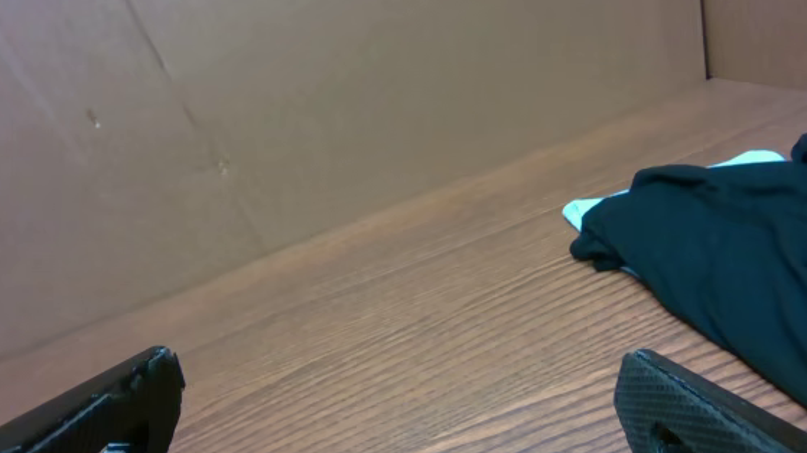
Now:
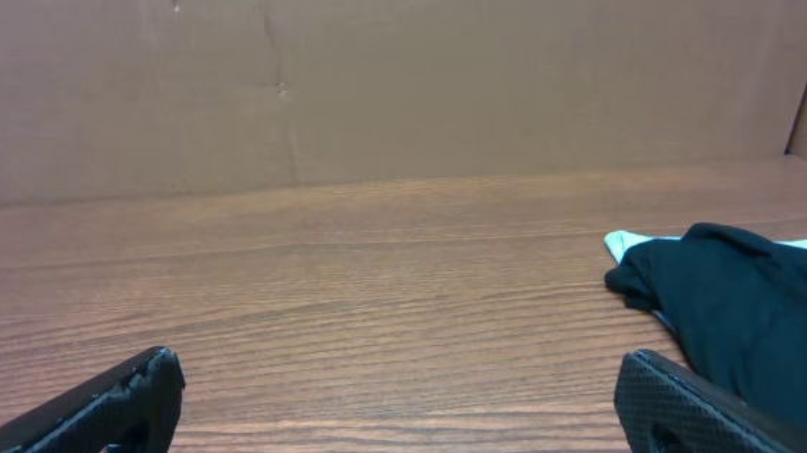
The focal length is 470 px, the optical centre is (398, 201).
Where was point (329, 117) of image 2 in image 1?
[275, 180]
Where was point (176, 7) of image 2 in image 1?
[97, 124]
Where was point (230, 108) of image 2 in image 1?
[178, 202]
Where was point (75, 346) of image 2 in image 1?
out of view
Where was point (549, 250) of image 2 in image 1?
[514, 240]
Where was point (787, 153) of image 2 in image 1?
[709, 78]
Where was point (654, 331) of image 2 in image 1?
[627, 286]
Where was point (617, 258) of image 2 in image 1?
[577, 228]
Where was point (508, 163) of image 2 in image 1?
[458, 169]
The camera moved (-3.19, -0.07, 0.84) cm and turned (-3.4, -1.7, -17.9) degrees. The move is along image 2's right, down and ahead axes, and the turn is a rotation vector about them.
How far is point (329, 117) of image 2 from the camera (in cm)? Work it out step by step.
Match in image 1: (275, 180)
Lens distortion: small
Without the rotation = (275, 180) rotated by (3.4, 1.7, 17.9) degrees = (305, 118)
Shift in x = 305 - 329 = -24 px
Pixels from centre = 305 - 398 = -93 px
Depth = (focal length * move right - pixels from centre * move ahead) / shift = (470 * (-3.19) - (-93) * 0.84) / (-24) = (-1499.3 - (-78.12)) / (-24) = -1421.18 / (-24) = 59.2 cm
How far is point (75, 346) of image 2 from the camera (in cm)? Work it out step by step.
Match in image 1: out of view, so can't triangulate
Depth ≈ 37.6 cm
